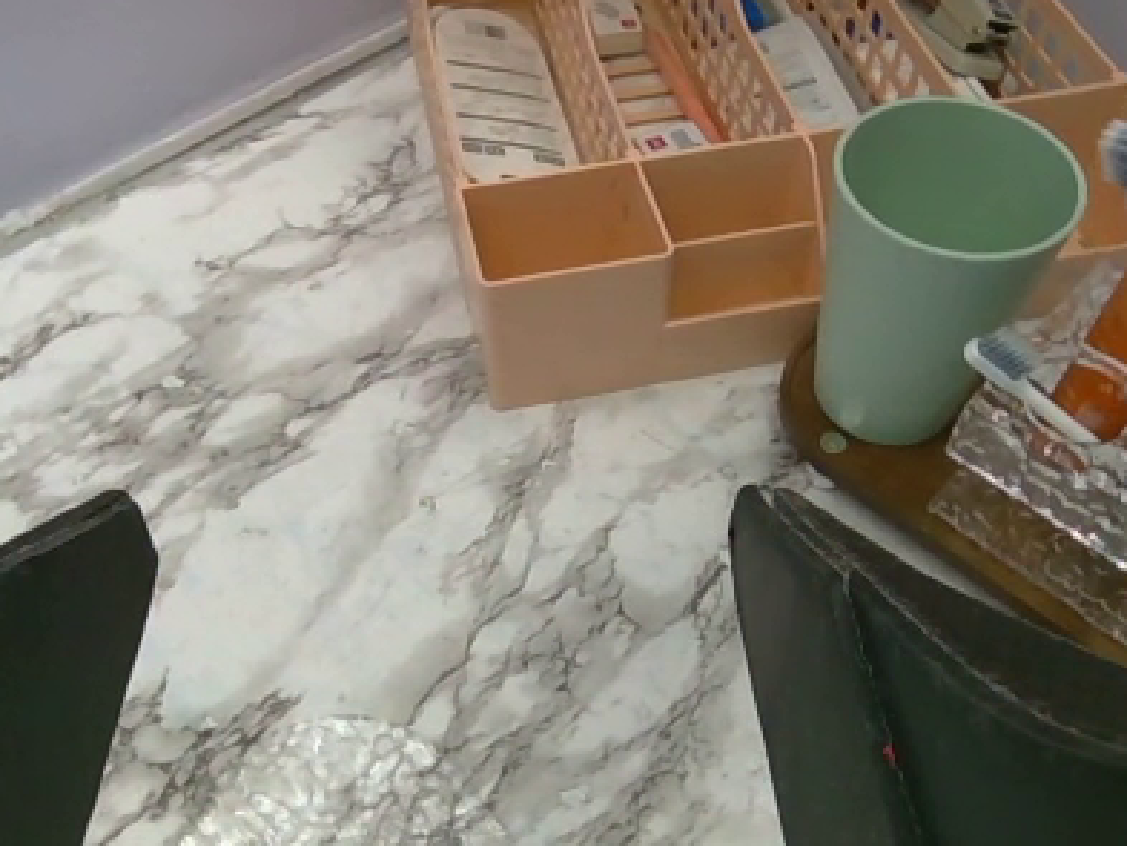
Suppose two grippers wait at opposite side edges of the image. Which one, left or right, has the longer reach to the mint green cup? Return JSON.
=> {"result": "left"}
If the robot kept only the left half of the image, would the mint green cup still be visible? Return JSON.
=> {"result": "no"}
